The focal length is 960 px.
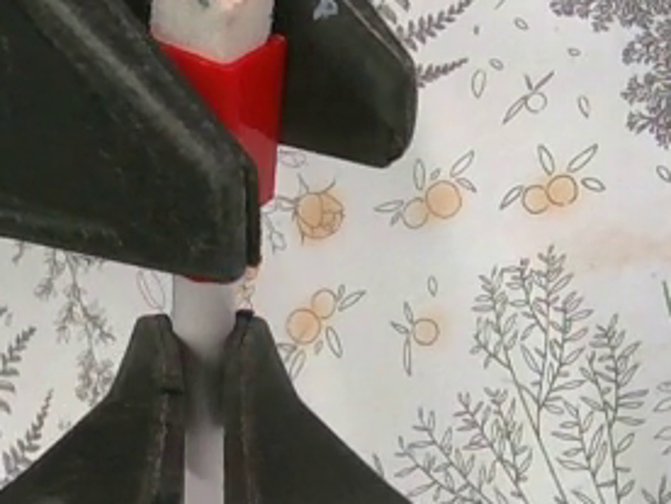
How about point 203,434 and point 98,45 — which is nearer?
point 98,45

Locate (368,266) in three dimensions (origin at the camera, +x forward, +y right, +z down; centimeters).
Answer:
(31.3, 1.0, 0.5)

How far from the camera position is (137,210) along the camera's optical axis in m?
0.092

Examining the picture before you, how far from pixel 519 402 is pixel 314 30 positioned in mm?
187

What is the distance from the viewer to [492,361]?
0.939ft

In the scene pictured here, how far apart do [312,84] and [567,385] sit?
18.1 centimetres

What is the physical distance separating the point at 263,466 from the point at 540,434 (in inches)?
7.82

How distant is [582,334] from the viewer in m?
0.278

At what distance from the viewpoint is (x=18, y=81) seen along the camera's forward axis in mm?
91

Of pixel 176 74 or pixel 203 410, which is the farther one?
pixel 203 410

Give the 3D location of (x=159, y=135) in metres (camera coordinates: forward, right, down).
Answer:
(0.087, -0.016, -0.011)

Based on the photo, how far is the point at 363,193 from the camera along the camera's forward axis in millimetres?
323

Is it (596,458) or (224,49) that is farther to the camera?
(596,458)

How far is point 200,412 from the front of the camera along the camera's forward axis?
121mm

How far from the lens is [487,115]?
12.31 inches

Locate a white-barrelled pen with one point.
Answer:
[224,288]

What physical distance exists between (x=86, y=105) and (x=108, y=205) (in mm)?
10

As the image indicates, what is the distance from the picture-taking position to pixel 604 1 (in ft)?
1.011

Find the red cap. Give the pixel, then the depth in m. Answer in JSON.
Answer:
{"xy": [224, 71], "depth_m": 0.105}
